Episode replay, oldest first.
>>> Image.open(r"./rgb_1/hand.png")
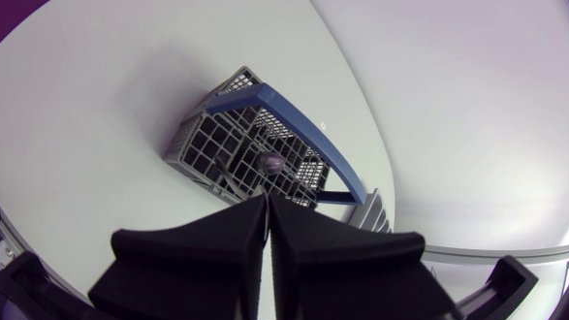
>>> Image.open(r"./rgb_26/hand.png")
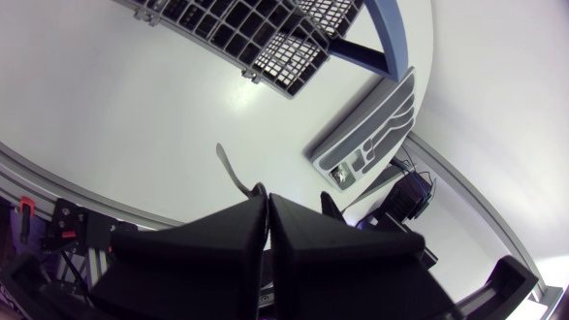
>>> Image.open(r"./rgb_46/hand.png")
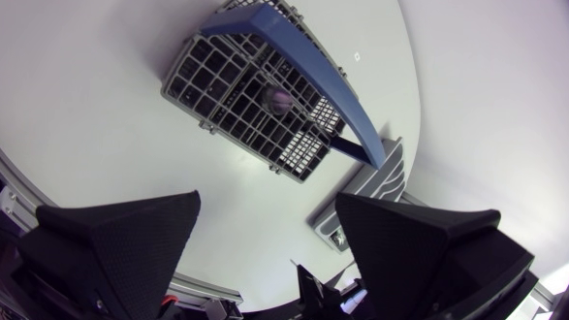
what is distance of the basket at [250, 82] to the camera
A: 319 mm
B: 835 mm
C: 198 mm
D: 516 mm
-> C: 198 mm
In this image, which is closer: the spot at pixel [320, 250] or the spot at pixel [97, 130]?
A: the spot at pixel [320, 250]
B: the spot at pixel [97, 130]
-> B: the spot at pixel [97, 130]
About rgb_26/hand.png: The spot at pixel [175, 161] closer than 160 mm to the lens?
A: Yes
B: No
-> B: No
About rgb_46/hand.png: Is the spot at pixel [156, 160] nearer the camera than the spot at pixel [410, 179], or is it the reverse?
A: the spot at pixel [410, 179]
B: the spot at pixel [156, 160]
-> B: the spot at pixel [156, 160]
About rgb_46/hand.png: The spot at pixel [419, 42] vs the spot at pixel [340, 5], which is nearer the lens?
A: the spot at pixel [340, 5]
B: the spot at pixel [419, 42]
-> A: the spot at pixel [340, 5]
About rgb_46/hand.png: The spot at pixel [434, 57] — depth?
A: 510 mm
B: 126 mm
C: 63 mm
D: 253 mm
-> A: 510 mm
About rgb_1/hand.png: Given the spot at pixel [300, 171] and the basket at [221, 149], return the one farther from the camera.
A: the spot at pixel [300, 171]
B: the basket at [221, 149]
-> A: the spot at pixel [300, 171]
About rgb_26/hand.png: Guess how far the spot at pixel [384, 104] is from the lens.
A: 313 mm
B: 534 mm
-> B: 534 mm
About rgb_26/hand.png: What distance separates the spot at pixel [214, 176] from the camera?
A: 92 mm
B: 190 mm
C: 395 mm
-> C: 395 mm
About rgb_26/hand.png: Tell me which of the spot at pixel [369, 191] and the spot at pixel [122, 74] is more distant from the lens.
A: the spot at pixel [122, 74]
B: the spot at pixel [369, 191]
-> B: the spot at pixel [369, 191]
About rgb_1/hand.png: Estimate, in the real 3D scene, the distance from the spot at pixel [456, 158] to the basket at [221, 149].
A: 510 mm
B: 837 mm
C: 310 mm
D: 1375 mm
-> B: 837 mm
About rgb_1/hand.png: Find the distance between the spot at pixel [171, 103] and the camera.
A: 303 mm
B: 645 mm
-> A: 303 mm
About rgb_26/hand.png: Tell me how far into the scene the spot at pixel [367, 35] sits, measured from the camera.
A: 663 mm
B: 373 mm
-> B: 373 mm
